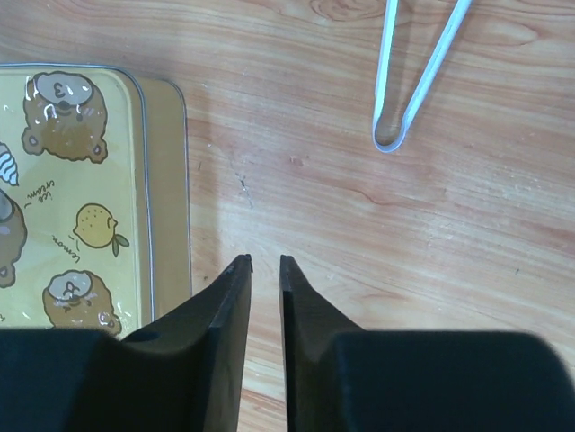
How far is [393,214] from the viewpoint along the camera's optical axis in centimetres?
25.7

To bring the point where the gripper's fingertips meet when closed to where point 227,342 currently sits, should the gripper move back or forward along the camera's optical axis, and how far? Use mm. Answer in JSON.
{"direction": "back", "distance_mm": 63}

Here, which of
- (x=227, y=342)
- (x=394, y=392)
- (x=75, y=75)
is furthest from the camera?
(x=75, y=75)

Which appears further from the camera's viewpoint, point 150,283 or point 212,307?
point 150,283

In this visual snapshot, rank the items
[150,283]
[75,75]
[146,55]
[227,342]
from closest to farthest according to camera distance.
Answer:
[227,342] → [75,75] → [150,283] → [146,55]

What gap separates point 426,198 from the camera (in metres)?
0.250

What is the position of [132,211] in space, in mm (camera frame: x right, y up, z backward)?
(-91, 3, -225)

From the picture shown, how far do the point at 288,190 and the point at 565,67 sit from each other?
0.176 meters

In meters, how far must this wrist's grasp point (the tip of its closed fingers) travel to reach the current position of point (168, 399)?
0.097

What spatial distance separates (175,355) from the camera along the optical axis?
0.151ft

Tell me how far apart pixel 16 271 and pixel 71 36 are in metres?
0.172

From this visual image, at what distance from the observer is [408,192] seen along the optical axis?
0.252 m

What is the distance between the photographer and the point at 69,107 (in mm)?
221

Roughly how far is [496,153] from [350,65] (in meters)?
0.104

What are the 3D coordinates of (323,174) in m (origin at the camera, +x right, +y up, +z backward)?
(0.024, 0.028, -0.261)

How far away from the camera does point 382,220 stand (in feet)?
0.854

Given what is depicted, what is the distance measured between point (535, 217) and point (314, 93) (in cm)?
15.7

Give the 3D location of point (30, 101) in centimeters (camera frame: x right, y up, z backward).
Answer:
(-15.4, 6.9, -22.6)

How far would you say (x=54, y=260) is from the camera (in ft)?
0.812

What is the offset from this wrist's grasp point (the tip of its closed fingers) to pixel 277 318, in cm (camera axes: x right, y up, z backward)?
(0.1, -5.9, -14.7)

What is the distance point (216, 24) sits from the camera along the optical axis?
25.2 centimetres

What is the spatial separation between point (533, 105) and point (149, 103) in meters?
0.225

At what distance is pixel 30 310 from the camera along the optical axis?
261 millimetres

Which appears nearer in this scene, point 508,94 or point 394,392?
point 394,392

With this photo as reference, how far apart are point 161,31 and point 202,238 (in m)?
0.148

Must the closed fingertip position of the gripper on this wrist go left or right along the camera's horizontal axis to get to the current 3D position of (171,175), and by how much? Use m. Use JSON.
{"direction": "left", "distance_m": 0.069}

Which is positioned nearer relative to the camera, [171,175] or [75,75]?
[75,75]
